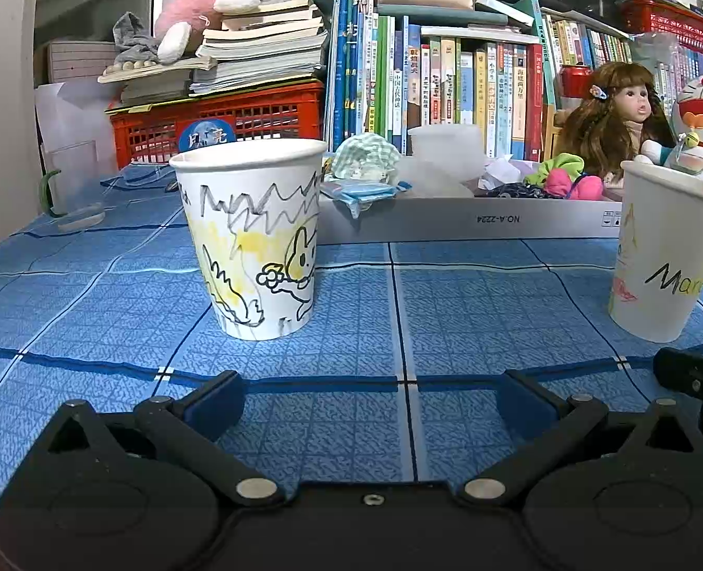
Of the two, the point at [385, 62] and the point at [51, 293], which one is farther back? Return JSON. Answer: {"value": "point at [385, 62]"}
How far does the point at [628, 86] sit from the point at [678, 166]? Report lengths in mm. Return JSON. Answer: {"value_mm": 151}
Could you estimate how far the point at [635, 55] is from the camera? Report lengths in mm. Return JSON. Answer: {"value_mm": 492}
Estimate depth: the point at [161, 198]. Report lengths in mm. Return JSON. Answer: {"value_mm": 445}
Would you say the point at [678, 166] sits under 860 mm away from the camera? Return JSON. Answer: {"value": true}
